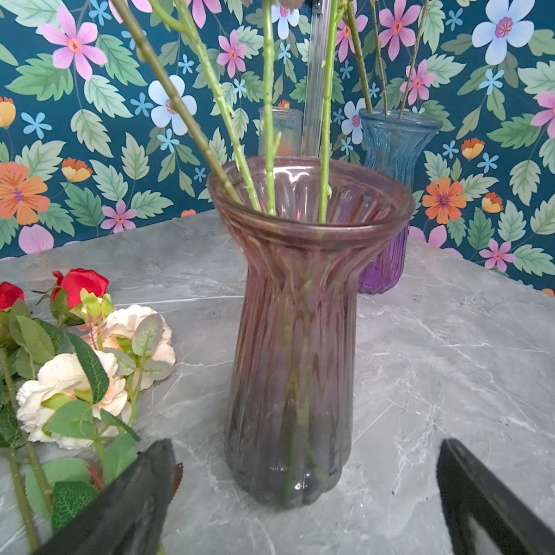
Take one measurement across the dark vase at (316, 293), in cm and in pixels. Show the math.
Actual size ~ 21.5 cm
Edge pixels: (308, 157), (329, 488)
Size in the image = sqrt((329 - 308)**2 + (488 - 157)**2) = 332 px
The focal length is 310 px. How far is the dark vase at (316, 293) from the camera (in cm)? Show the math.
Distance = focal length * actual size / size in the image = 310 * 21.5 / 332 = 20.1 cm
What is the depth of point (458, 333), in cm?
41.0
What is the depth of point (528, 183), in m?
0.54
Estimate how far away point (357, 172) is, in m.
0.18
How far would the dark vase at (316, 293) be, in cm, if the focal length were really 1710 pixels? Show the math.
Distance = focal length * actual size / size in the image = 1710 * 21.5 / 332 = 110.7 cm
